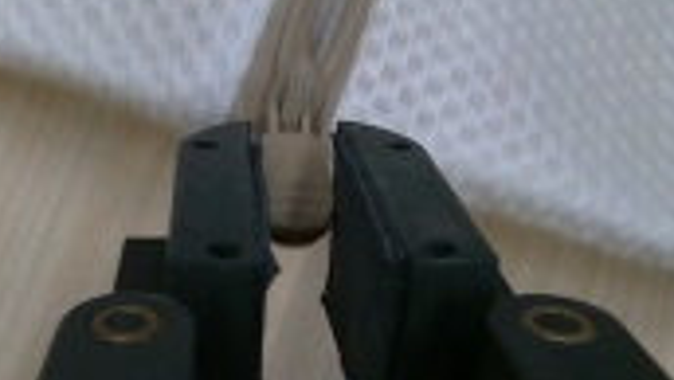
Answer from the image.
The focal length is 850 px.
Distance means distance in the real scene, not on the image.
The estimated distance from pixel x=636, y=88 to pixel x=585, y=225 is 2.8 cm.
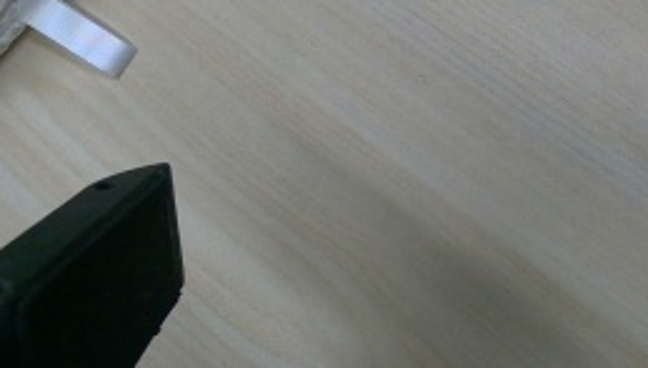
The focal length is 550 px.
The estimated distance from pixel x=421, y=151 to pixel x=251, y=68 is 5.3 cm.
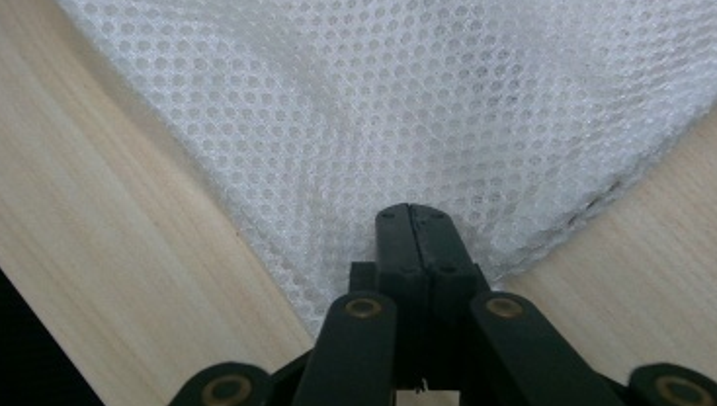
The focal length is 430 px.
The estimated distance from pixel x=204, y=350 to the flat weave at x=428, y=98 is 8.9 cm.
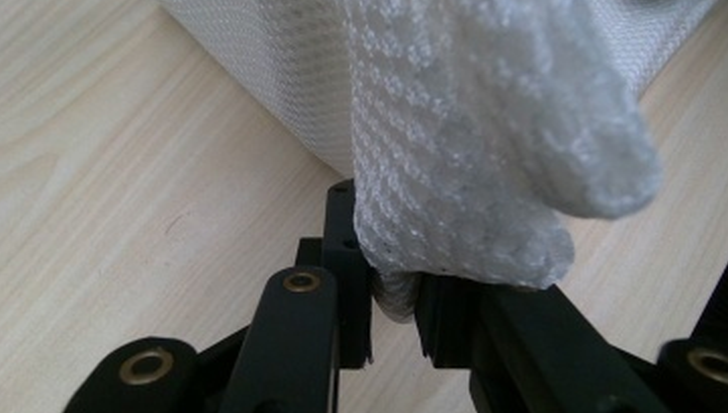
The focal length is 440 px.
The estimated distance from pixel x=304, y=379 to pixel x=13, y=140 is 19.0 cm.
